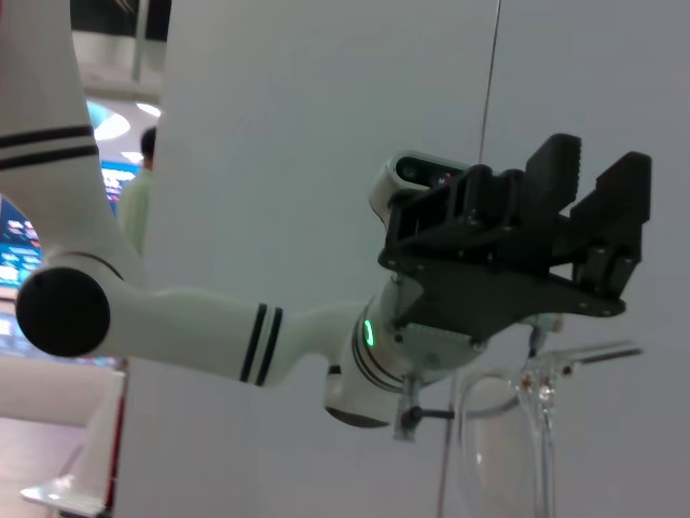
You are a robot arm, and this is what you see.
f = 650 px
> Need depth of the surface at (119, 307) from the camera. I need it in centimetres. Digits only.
47.5
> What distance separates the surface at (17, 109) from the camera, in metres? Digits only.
0.441
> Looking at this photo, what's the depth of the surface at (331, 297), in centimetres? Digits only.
78.1
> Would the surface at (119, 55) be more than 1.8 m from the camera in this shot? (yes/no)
yes
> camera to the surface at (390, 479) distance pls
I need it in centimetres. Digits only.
76.8
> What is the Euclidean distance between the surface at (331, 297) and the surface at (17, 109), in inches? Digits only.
16.5
